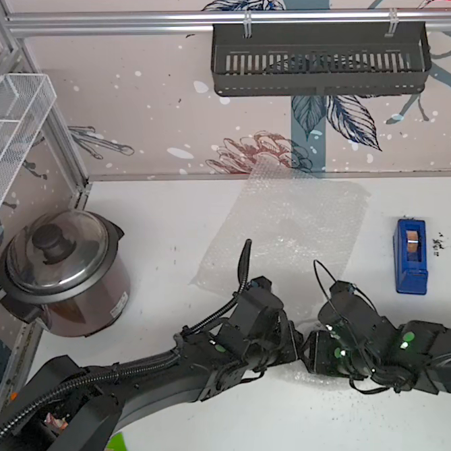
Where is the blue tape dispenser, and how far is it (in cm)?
(409, 237), 102.5 cm
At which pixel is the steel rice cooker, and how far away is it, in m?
(67, 267), 0.858 m
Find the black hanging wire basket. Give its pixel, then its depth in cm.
(264, 63), 108.6 cm
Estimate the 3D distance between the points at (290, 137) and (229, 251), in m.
0.326
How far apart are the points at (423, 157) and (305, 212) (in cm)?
34.6
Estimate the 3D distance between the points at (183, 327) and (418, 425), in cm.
45.8
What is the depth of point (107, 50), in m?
1.014
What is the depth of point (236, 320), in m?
0.700
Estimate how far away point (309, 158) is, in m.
1.249
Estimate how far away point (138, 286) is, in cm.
104.3
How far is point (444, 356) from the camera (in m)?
0.574
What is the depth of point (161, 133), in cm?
118.4
